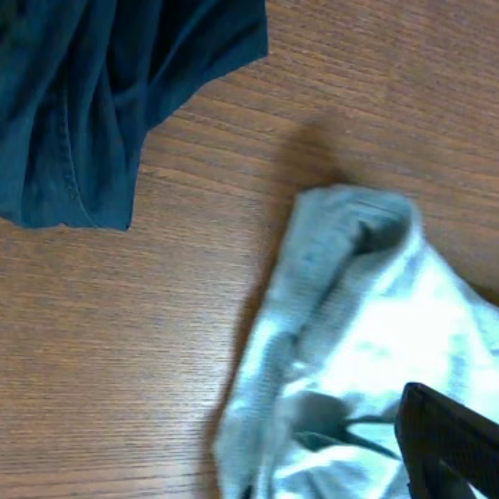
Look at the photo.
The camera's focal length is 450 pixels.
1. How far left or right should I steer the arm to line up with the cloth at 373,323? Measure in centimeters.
8.9cm right, roughly.
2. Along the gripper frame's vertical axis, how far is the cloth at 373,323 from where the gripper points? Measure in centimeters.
It's 5.1cm down in the gripper's frame.
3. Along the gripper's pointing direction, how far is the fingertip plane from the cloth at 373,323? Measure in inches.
4.1in in the pointing direction.
